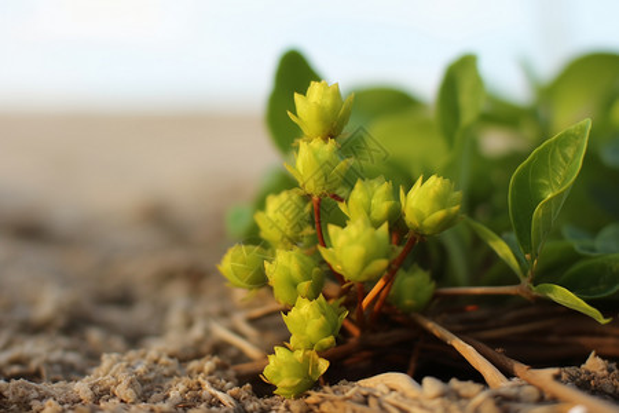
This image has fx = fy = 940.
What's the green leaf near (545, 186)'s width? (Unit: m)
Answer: 0.011
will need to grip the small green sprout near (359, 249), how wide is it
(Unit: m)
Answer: 0.014
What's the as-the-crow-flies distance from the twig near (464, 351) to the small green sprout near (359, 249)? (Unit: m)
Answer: 0.036
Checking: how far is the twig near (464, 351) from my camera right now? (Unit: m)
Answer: 0.187
